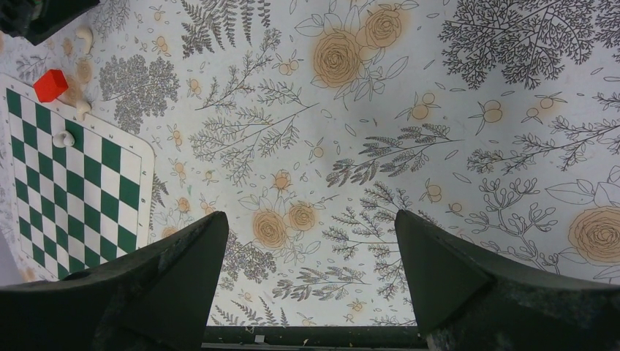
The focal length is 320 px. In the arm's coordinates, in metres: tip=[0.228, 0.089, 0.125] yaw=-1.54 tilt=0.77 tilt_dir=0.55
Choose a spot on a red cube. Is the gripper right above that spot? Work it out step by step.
Red cube: pixel (50, 85)
Spot straight below the gripper: (379, 170)
Offset right in the picture ≈ -0.424 m
Offset up in the picture ≈ 0.081 m
Picture right, in the arm's axes = (cos(yaw), sin(yaw)) = (cos(-1.54), sin(-1.54)) = (0.031, -1.000)
Picture up, in the arm's axes = (-sin(yaw), cos(yaw)) = (1.000, 0.031)
Move = offset right * picture right + offset up * picture up = -0.424 * (0.031, -1.000) + 0.081 * (1.000, 0.031) = (0.068, 0.427) m
Target = tip + move = (0.228, 0.089) + (0.068, 0.427) = (0.296, 0.516) m
Length of the move = sqrt(0.068^2 + 0.427^2) = 0.432 m
Lined up (within 0.02 m)? 0.432 >= 0.02, so no
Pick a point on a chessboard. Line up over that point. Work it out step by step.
Chessboard: pixel (82, 183)
Spot straight below the gripper: (379, 170)
Offset right in the picture ≈ -0.418 m
Offset up in the picture ≈ -0.051 m
Picture right, in the arm's axes = (cos(yaw), sin(yaw)) = (cos(-1.54), sin(-1.54)) = (0.031, -1.000)
Picture up, in the arm's axes = (-sin(yaw), cos(yaw)) = (1.000, 0.031)
Move = offset right * picture right + offset up * picture up = -0.418 * (0.031, -1.000) + (-0.051) * (1.000, 0.031) = (-0.064, 0.416) m
Target = tip + move = (0.228, 0.089) + (-0.064, 0.416) = (0.164, 0.505) m
Length of the move = sqrt((-0.064)^2 + 0.416^2) = 0.421 m
Already lined up (within 0.02 m)? 0.421 >= 0.02, so no
